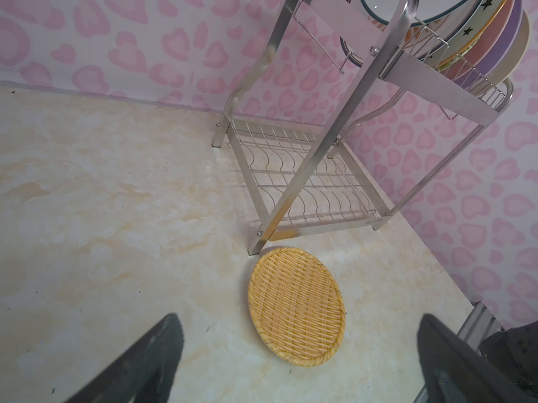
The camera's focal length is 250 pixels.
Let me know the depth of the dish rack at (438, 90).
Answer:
318 mm
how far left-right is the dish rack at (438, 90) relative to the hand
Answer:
181 mm to the right
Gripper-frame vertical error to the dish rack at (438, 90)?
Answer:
48 mm up
